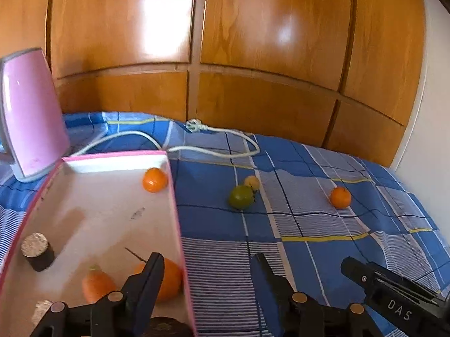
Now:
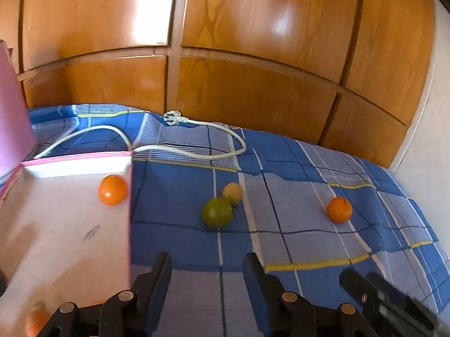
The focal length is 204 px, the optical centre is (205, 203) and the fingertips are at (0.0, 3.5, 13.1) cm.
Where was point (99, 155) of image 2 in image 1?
[138, 153]
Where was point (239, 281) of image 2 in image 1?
[262, 249]
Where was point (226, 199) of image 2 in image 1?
[247, 187]
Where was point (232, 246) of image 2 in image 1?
[254, 223]
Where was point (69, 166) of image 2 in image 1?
[110, 162]
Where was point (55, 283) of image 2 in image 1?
[106, 253]
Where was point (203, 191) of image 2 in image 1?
[227, 182]
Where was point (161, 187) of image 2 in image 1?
[192, 179]
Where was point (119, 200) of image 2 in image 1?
[160, 188]
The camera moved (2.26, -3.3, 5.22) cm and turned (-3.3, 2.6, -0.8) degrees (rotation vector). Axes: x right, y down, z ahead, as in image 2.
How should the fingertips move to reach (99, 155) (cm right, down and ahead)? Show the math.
Same point in image 1: (138, 153)
Lens distortion: too large to triangulate
Depth ≈ 23.9 cm
Right of the camera ≈ -14.1 cm
Down from the camera ≈ -6.4 cm
Offset = (right, down, depth) - fingertips = (-14.1, -6.4, 23.9) - (0.0, 3.5, 13.1) = (-14.1, -9.9, 10.8) cm
Between the fingers? no
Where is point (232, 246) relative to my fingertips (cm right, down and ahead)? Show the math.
Same point in image 1: (254, 223)
Lens distortion: small
Without the rotation = (254, 223) rotated by (3.3, -2.6, 0.8) degrees = (244, 212)
Shift in y = 212 - 246 = -34 px
Pixels from centre = 212 - 203 = 9 px
Depth = (focal length * move down - pixels from centre * move ahead) / shift = (204 * (-3.3) - 9 * 5.22) / (-34) = (-673.2 - 46.98) / (-34) = -720.18 / (-34) = 21.2 cm
Right of the camera = (x - centre x) * depth / focal length = (232 - 205) * 21.2 / 204 = 2.8 cm
Down from the camera = (y - centre y) * depth / focal length = (246 - 203) * 21.2 / 204 = 4.5 cm
Offset = (right, down, depth) - fingertips = (2.8, 4.5, 21.2) - (0.0, 3.5, 13.1) = (2.8, 1.0, 8.1) cm
Between the fingers? no
